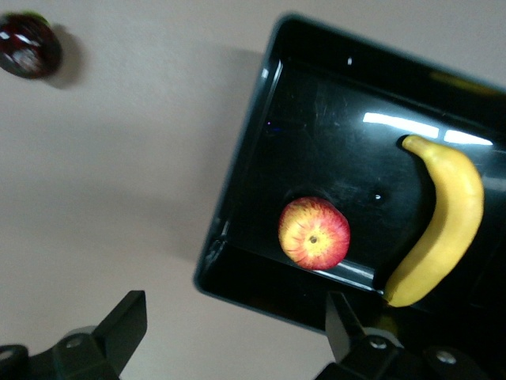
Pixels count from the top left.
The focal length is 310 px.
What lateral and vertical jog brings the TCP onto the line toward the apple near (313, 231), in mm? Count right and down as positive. 65, -15
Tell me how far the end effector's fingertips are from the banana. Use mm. 251
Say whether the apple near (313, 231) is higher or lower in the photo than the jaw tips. higher
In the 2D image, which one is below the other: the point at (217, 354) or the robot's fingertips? the point at (217, 354)
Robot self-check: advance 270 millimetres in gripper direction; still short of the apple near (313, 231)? nope
